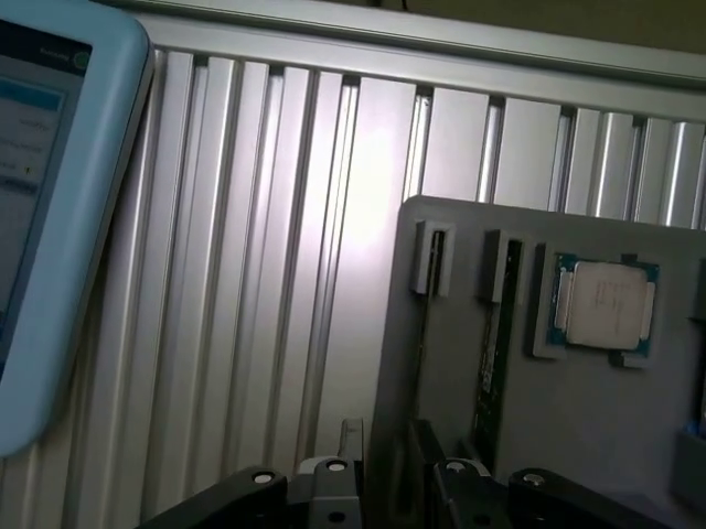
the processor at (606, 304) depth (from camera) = 21.3cm.
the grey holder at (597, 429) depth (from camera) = 22.8cm.
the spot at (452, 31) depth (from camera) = 22.6cm.
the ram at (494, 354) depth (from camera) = 21.2cm.
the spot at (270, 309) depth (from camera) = 22.8cm.
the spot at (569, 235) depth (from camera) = 22.6cm.
